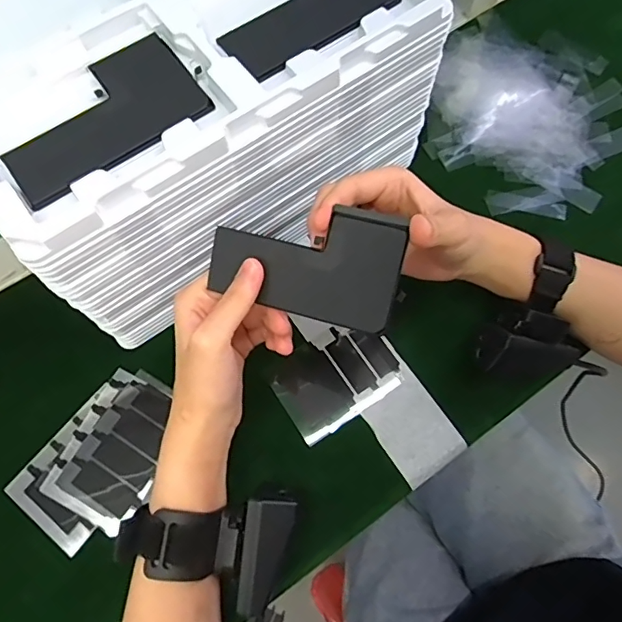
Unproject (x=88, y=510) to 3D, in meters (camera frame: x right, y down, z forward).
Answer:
(-0.146, 0.131, 0.328)

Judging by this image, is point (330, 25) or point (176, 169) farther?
point (330, 25)

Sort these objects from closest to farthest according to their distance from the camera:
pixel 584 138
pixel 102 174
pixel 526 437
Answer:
pixel 102 174 → pixel 584 138 → pixel 526 437

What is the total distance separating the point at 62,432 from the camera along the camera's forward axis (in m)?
0.345

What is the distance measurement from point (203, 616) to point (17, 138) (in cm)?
27.8

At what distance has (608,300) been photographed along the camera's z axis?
32.6 centimetres

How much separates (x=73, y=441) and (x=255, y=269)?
0.188m

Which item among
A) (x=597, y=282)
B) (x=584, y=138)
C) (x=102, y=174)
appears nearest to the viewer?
(x=102, y=174)

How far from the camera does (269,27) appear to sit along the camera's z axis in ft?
0.947

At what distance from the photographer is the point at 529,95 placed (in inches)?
17.48

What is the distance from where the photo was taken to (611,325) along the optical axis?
334 millimetres

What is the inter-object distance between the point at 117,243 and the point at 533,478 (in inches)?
17.10

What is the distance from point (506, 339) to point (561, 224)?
0.151 metres

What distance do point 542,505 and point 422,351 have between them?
235mm

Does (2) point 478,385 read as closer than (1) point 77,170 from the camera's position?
No

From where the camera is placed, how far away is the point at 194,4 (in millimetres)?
285

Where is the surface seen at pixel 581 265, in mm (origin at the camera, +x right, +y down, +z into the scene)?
(179, -30, 329)

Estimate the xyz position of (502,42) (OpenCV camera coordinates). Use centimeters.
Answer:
(18.0, -25.2, 46.7)

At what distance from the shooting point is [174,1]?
0.284 meters

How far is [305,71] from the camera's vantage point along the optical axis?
0.887 ft

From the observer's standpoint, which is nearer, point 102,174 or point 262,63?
point 102,174

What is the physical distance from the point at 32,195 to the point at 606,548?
1.849 ft

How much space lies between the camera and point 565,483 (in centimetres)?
50.1
